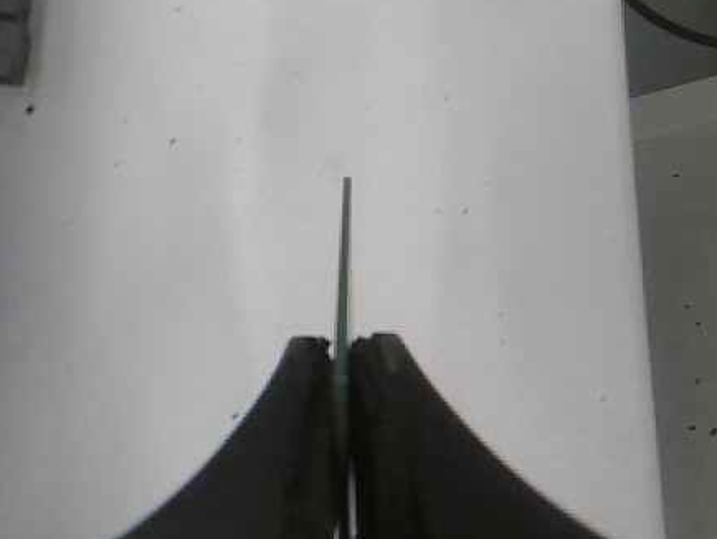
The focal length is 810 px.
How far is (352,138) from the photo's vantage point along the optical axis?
28.3 centimetres

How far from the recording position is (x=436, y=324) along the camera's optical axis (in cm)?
27.7

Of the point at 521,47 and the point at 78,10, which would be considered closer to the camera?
the point at 78,10

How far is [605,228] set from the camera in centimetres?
29.0

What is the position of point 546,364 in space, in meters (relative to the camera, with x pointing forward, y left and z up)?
(0.280, -0.063, -0.032)

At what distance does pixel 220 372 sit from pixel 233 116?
0.287 feet

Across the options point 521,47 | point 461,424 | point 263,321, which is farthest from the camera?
point 521,47

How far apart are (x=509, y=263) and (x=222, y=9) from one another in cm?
13.6

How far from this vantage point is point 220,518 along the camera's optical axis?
0.244ft

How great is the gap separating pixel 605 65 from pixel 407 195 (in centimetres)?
9.2

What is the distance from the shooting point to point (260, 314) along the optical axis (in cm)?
27.0

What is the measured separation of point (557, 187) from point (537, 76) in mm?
42

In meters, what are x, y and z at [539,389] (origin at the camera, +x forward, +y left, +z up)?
(0.279, -0.061, -0.040)

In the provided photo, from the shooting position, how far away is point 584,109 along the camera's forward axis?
296 millimetres

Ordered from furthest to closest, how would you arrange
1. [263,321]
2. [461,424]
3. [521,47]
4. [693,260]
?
[693,260]
[521,47]
[263,321]
[461,424]

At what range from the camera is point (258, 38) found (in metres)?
0.28

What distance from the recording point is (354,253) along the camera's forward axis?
0.910 feet

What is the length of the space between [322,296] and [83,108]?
104 millimetres

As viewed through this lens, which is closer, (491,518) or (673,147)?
(491,518)

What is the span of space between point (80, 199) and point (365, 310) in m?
0.10

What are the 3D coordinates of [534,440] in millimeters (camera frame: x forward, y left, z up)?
(276, -58, -56)

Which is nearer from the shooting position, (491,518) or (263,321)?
(491,518)

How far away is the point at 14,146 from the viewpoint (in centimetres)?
26.7
